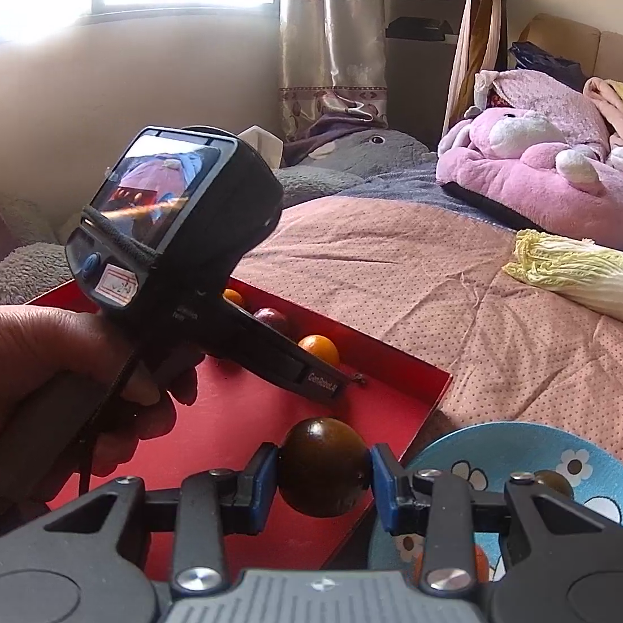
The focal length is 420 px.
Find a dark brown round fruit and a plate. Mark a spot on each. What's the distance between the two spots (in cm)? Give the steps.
Dark brown round fruit: pixel (324, 475), depth ~ 12.8 cm
Plate: pixel (609, 492), depth ~ 23.1 cm
Difference across the image ~ 20.4 cm
Depth difference = 23.1 - 12.8 = 10.3 cm
Distance = sqrt(difference across the image**2 + depth difference**2) = sqrt(20.4**2 + 10.3**2) = 22.9 cm
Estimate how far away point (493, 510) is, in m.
0.086
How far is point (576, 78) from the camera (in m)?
1.094
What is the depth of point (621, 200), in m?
0.466
